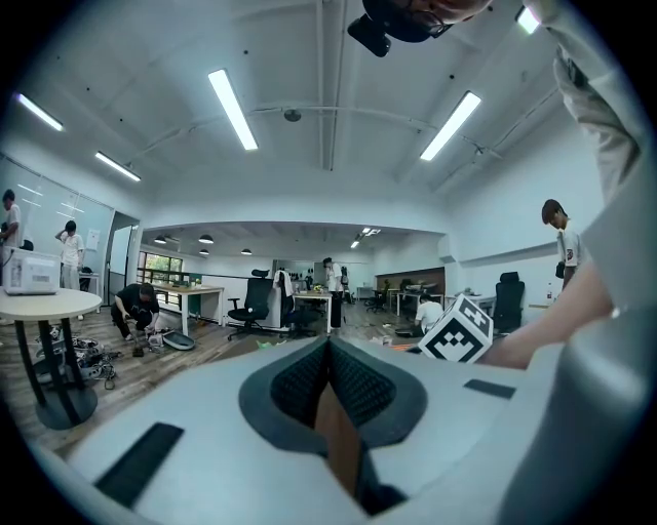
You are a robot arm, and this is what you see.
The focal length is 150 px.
The camera's distance to the surface at column 414, row 201 comes out to 3.05 m.
The range from the camera to the surface at column 434, row 269 is 3.82 m.
From the surface at column 287, row 311 to the surface at column 434, row 269 it is 3.96 m.
Seen from the camera, the surface at column 287, row 311 lies at a depth of 2.41 m.
Comparing how far the surface at column 387, row 279 and the surface at column 195, row 317 are from the camera, the nearer is the surface at column 195, row 317.
The surface at column 195, row 317 and the surface at column 387, row 279 sit about 5.82 m from each other.
